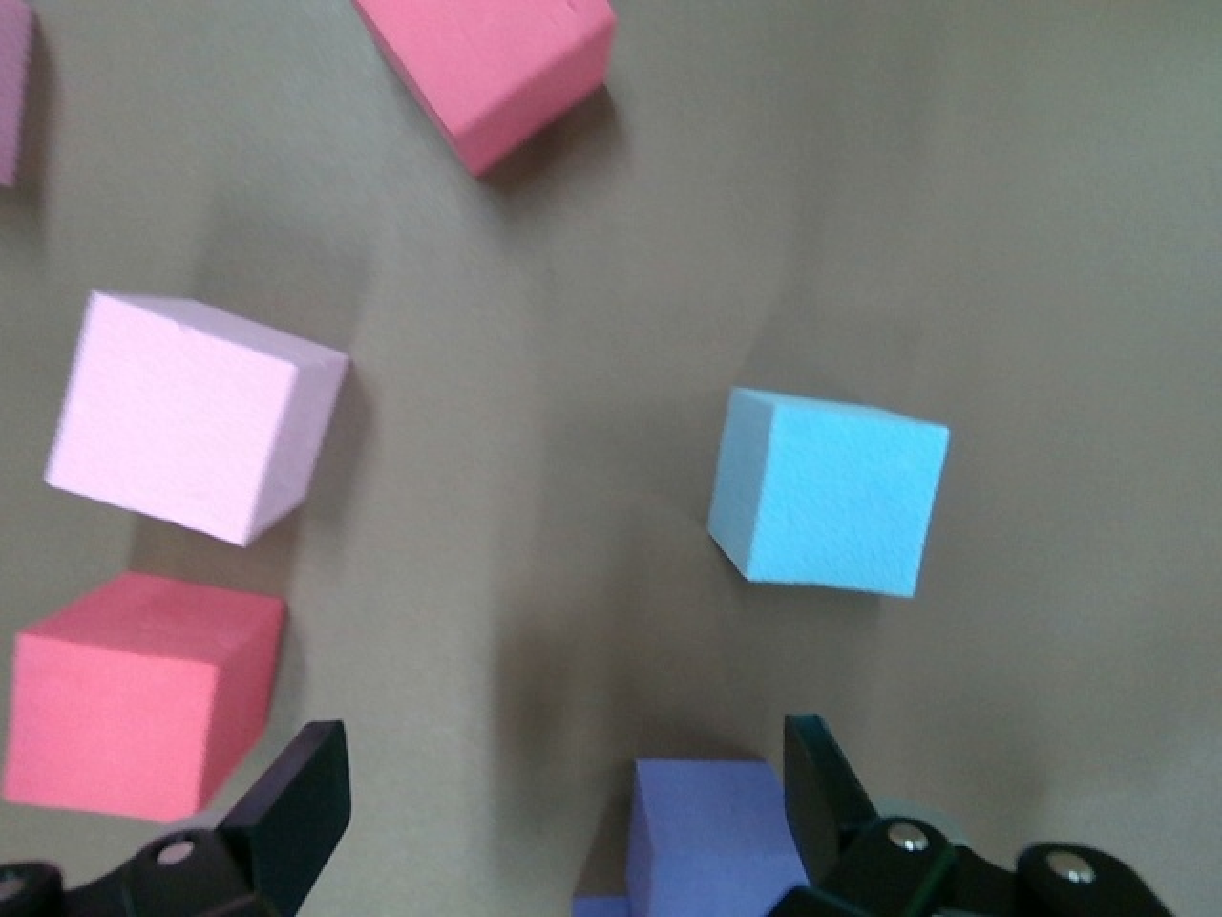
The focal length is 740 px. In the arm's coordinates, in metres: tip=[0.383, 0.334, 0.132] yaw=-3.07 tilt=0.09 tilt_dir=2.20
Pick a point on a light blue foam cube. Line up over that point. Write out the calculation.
Light blue foam cube: pixel (831, 490)
Where the gripper would land: (569, 545)
Gap right in the image ≈ 0.085 m
Gap up in the image ≈ 0.035 m
Image right, in the arm's axes = (cos(yaw), sin(yaw)) = (cos(-3.07), sin(-3.07)) = (-0.997, -0.072)
Image up, in the arm's axes = (-sin(yaw), cos(yaw)) = (0.072, -0.997)
Move = gap right · image right + gap up · image up = 0.085 · (-0.997, -0.072) + 0.035 · (0.072, -0.997) = (-0.082, -0.041) m
Target = tip + move = (0.383, 0.334) + (-0.082, -0.041) = (0.301, 0.293) m
Length of the move = √((-0.082)² + (-0.041)²) = 0.092 m
Lined up before moving (within 0.02 m)? 0.092 ≥ 0.02, so no
